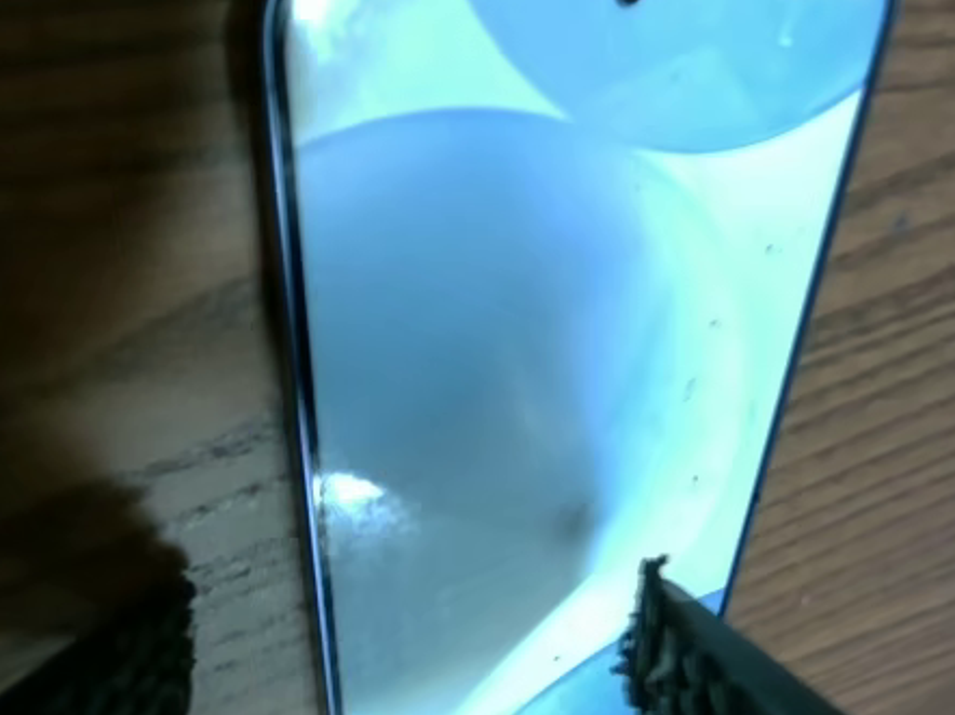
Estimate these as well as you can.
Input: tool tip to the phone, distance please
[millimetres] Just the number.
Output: 64
